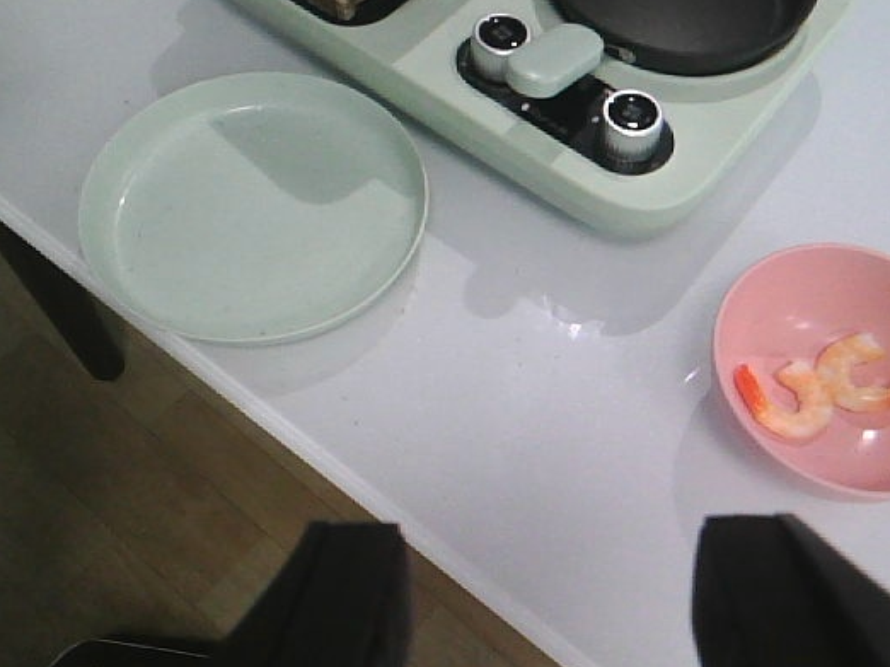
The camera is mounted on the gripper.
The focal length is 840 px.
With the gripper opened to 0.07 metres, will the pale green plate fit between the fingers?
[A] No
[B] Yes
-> [A] No
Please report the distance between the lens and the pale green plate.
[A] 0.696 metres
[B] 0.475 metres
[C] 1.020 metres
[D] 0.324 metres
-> [B] 0.475 metres
